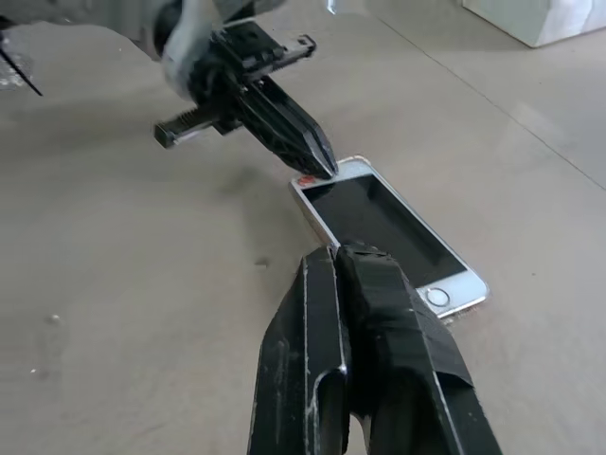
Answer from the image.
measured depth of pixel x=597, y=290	18.5 centimetres
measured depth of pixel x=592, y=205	21.9 centimetres
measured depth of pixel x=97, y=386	16.8 centimetres
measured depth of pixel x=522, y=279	19.2 centimetres
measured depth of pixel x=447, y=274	18.8 centimetres
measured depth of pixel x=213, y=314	19.1 centimetres
